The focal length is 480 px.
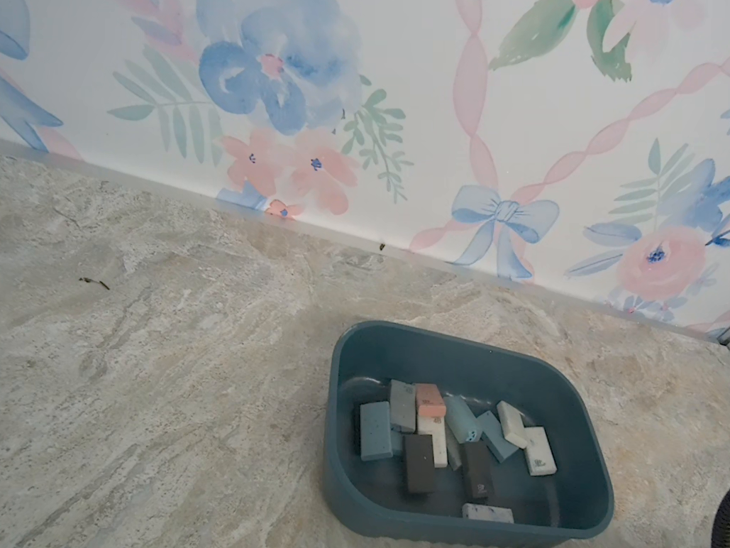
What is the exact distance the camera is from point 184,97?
517 millimetres

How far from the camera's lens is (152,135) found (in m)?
0.539

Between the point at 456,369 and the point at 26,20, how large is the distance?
0.470m

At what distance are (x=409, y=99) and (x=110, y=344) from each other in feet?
1.158

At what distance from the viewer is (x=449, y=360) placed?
0.434 metres

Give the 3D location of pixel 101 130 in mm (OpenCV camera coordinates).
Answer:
(-258, -129, 535)

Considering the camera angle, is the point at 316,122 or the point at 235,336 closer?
the point at 235,336

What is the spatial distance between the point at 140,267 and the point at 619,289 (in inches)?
24.92

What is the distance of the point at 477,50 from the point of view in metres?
0.492

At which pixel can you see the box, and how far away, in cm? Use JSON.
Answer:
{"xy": [459, 532], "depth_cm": 31.6}

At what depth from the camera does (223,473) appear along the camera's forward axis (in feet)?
1.141

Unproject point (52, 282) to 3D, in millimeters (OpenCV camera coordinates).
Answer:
(-247, 10, 420)

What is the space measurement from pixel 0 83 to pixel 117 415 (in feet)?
1.093

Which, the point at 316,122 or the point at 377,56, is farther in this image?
the point at 316,122

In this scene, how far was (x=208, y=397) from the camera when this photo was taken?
1.270ft

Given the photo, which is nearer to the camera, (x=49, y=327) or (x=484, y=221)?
(x=49, y=327)

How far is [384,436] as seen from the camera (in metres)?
0.371

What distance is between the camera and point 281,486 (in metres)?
0.353
